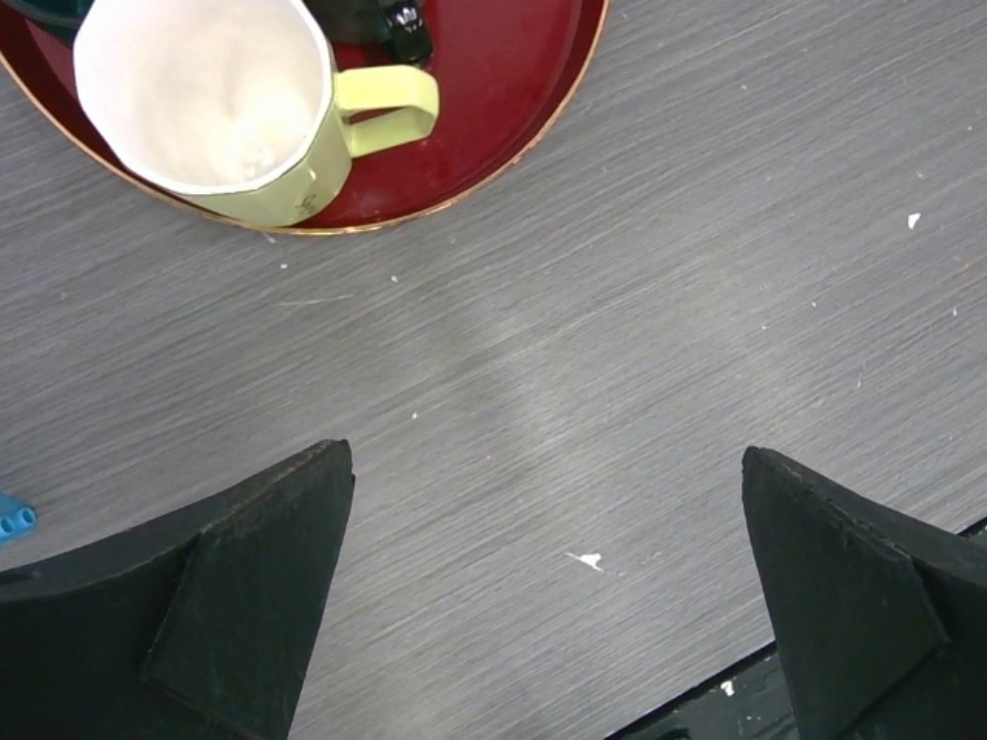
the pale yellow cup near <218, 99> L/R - left
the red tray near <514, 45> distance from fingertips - 279 millimeters
